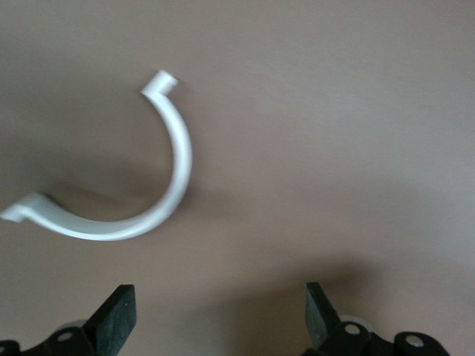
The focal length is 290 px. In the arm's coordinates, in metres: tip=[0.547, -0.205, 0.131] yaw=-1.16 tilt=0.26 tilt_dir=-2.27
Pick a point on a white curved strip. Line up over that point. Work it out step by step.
White curved strip: at (35, 207)
Spot straight below the gripper: (213, 200)
Gap right in the picture ≈ -0.163 m
Gap up in the picture ≈ 0.010 m, ignoring height (the point only appears below the landing spot because of the viewpoint)
Picture right, in the arm's axes = (cos(yaw), sin(yaw)) = (cos(-1.16), sin(-1.16)) = (0.399, -0.917)
Picture up, in the arm's axes = (-sin(yaw), cos(yaw)) = (0.917, 0.399)
Move = gap right · picture right + gap up · picture up = -0.163 · (0.399, -0.917) + 0.010 · (0.917, 0.399) = (-0.056, 0.153) m
New position = tip + move = (0.547, -0.205) + (-0.056, 0.153) = (0.491, -0.052) m
Distance to move = √((-0.056)² + 0.153²) = 0.163 m
Lined up already (within 0.02 m)? 0.163 ≥ 0.02, so no
